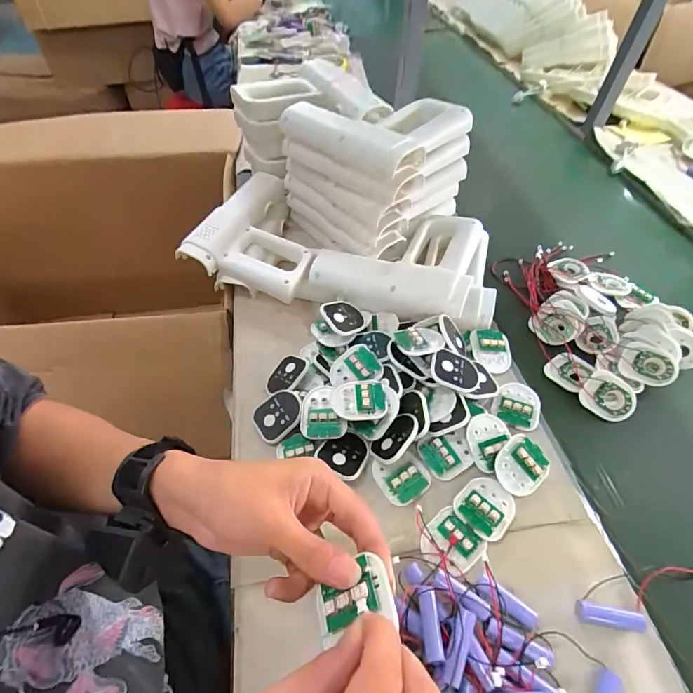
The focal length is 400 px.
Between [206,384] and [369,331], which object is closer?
[369,331]

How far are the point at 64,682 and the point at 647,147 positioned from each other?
1.143 metres

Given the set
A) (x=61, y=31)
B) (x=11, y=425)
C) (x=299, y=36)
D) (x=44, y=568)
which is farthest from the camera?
(x=61, y=31)

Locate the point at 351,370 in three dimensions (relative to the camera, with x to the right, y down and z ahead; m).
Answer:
(0.005, 0.027, 0.452)

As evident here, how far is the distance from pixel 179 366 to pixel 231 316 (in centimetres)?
10.7

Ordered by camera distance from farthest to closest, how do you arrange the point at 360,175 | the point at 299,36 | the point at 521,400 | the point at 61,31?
1. the point at 61,31
2. the point at 299,36
3. the point at 360,175
4. the point at 521,400

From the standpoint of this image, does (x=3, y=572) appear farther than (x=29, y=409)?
No

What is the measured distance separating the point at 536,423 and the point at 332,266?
323mm

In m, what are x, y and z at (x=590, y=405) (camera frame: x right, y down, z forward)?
(0.282, 0.069, 0.465)

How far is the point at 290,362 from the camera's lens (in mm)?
483

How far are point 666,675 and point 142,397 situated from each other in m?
0.645

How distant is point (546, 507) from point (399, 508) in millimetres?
141

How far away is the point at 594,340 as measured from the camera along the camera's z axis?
1.679ft

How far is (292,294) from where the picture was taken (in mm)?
530

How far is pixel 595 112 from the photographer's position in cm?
83.9

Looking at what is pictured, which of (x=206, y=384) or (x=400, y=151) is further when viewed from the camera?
(x=206, y=384)

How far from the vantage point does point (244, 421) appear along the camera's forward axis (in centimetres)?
45.4

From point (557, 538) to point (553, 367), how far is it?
8.09 inches

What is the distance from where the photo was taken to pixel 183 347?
57.0 cm

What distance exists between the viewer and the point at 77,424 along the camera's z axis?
1.116 ft

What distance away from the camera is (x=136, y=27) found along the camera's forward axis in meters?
1.597

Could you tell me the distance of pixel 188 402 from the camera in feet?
1.973

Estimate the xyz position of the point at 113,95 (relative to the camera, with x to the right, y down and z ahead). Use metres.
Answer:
(-1.085, -1.170, 1.874)
